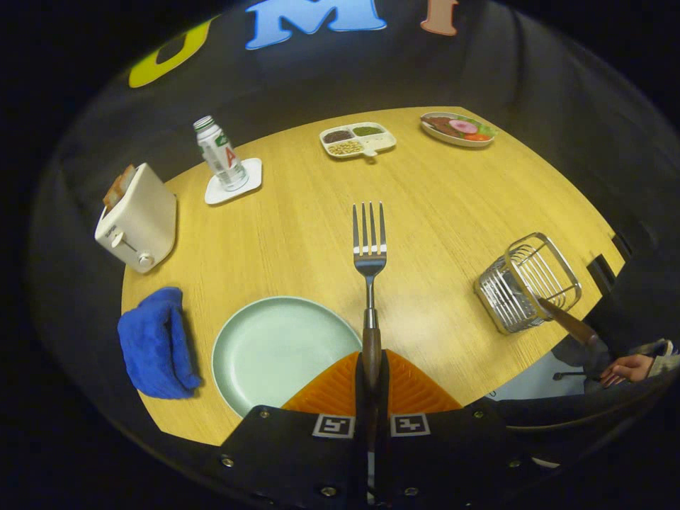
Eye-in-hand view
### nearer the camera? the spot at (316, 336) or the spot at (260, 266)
The spot at (316, 336) is closer.

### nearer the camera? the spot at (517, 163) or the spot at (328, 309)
The spot at (328, 309) is closer.

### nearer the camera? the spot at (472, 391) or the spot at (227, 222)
The spot at (472, 391) is closer.

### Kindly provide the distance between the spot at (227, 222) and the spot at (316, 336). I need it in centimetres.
About 29.1 cm, straight-line.

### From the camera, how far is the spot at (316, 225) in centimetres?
The spot at (316, 225) sits about 36.2 cm away.

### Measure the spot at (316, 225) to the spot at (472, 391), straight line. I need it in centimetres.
About 35.1 cm.

